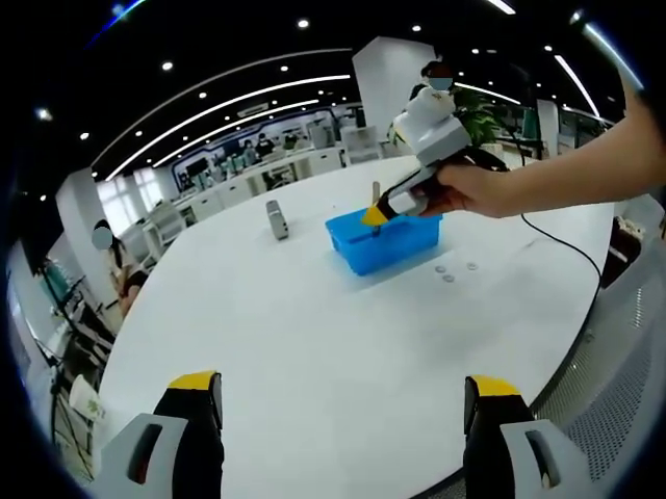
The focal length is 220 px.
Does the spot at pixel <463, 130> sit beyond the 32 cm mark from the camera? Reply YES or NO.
NO
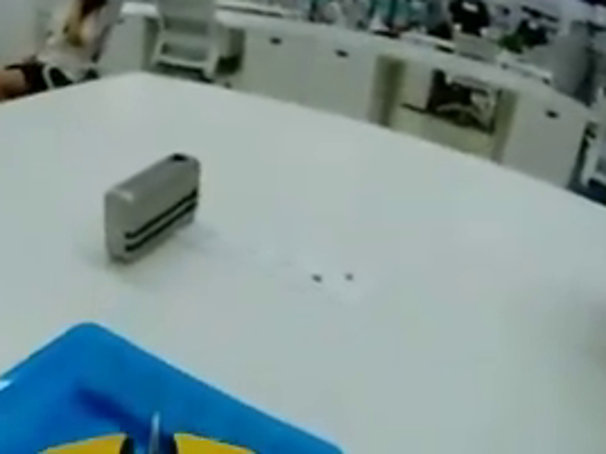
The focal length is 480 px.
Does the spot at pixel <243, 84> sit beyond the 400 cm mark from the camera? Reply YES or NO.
NO
